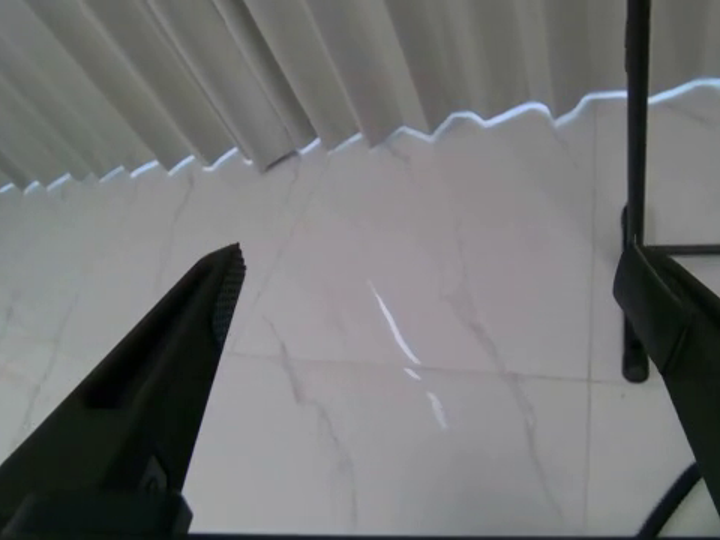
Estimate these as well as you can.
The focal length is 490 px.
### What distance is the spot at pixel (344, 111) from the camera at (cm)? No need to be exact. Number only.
149

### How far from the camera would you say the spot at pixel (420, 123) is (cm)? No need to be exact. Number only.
143

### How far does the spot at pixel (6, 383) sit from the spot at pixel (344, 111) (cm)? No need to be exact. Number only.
126

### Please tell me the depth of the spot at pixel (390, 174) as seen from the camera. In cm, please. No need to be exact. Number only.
140

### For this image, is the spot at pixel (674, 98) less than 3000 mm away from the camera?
yes

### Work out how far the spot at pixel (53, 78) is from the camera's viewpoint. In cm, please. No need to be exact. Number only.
171

